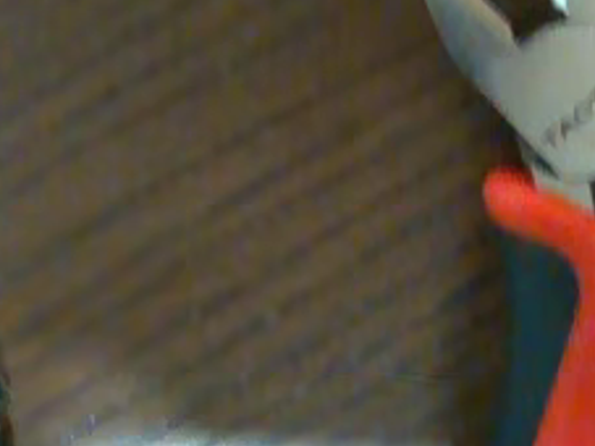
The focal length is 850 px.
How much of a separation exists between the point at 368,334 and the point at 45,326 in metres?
0.04

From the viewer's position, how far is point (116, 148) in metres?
0.09

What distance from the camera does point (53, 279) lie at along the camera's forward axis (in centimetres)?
9.6

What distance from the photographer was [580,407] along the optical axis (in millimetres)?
85

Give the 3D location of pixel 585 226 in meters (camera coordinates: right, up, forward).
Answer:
(0.028, 0.000, 0.081)

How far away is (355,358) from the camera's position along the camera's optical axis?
3.79 inches

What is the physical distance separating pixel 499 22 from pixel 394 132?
0.052 ft

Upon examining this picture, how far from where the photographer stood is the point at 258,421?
9.9 cm

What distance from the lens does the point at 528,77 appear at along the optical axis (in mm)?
82

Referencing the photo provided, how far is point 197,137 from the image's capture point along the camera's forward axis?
0.09 m

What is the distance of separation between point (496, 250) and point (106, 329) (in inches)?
1.74

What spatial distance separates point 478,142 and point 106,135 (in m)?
0.04

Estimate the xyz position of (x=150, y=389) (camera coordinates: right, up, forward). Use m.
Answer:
(-0.016, -0.019, 0.099)

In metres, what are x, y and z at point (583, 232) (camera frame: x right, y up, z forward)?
(0.028, -0.001, 0.081)

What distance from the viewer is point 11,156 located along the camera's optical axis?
93mm

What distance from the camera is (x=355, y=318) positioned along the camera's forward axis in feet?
0.31
